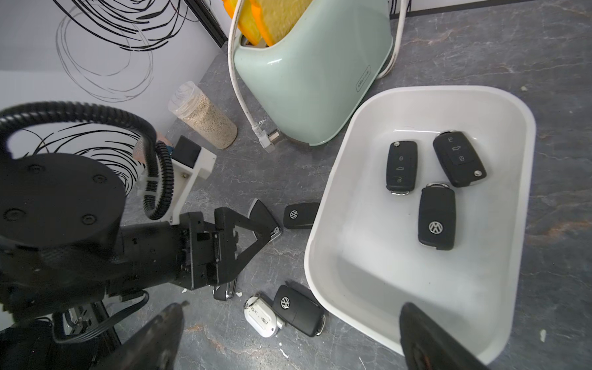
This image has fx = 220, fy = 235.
<question>I want the one farther from the camera, the spot at pixel (373, 103) or the spot at pixel (307, 40).</question>
<answer>the spot at pixel (373, 103)</answer>
<question>How long would a straight line from the spot at pixel (282, 100) to the spot at pixel (461, 303) be? No need to be exact. Spell it out.</question>
<answer>two hundred seventy-nine millimetres</answer>
<question>How far is the spot at pixel (373, 103) from the spot at pixel (301, 66)? No need to be exact. Spell it out.</question>
<answer>one hundred two millimetres</answer>
<question>Say which is nearer to the lens: the spot at pixel (301, 66) or the spot at pixel (73, 94).</question>
<answer>the spot at pixel (301, 66)</answer>
